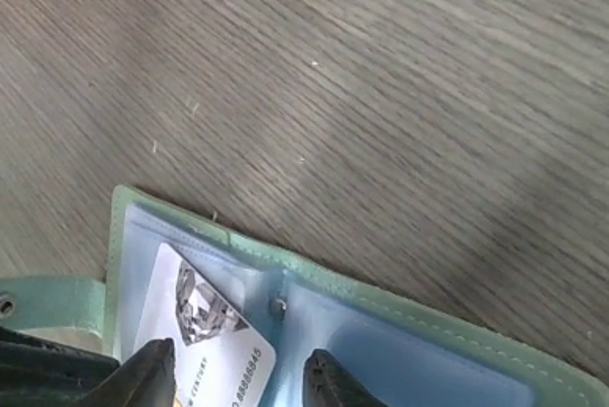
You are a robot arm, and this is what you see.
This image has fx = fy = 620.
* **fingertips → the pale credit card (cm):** 2
